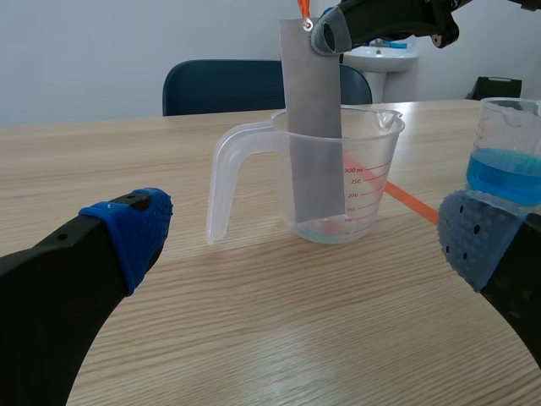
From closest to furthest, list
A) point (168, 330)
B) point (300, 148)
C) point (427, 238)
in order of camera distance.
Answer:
1. point (168, 330)
2. point (300, 148)
3. point (427, 238)

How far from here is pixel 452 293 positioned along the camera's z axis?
21.1 cm

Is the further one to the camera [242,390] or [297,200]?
[297,200]

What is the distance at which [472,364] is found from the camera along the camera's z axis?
0.17 meters

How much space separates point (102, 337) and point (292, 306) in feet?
0.34

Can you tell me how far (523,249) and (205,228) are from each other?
0.729ft

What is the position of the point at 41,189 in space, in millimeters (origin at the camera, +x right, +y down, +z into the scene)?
(-223, -19, 316)

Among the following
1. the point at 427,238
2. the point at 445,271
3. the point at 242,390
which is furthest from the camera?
the point at 427,238

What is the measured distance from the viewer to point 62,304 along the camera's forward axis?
0.224ft

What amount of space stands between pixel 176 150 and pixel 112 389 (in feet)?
1.05

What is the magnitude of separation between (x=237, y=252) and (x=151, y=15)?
1.42 meters

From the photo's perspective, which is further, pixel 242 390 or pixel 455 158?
pixel 455 158

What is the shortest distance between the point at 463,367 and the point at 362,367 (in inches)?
2.02

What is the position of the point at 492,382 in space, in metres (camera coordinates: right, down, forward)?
(0.105, 0.083, 0.158)

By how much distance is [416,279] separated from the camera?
0.729 ft

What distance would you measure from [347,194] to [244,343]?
113mm

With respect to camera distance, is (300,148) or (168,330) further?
(300,148)

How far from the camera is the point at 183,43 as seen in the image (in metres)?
1.43

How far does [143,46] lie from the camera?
53.06 inches

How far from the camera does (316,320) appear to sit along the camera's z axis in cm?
18.9

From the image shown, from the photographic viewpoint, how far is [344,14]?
21.2cm

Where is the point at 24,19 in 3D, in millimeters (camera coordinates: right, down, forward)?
(-857, -654, 1135)

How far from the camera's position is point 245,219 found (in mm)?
282
